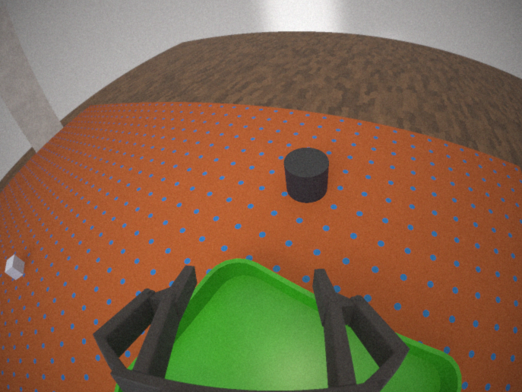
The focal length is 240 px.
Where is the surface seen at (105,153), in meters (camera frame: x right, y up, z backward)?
(-0.307, 0.082, -0.406)

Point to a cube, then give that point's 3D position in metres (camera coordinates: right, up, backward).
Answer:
(14,267), at (-0.378, -0.110, -0.223)

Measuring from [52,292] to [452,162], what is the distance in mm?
561

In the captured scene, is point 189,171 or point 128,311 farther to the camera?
point 189,171

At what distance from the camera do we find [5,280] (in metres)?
0.231

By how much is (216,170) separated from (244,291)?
16.9 cm

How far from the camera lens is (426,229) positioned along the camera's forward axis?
20.5 cm

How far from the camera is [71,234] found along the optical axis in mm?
276

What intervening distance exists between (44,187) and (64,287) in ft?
1.009

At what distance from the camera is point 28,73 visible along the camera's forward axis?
863 mm

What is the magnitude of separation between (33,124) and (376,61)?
3190 millimetres

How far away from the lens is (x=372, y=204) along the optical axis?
9.34 inches

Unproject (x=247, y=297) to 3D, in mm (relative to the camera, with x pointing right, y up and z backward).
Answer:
(-12, -85, -192)

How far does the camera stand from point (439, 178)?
24.4 cm

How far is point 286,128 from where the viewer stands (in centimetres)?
35.1

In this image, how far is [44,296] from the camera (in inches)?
8.27

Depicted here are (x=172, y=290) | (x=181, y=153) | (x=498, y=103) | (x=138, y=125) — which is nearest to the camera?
(x=172, y=290)

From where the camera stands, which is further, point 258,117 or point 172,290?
point 258,117

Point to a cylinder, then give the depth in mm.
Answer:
(306, 174), 227 mm
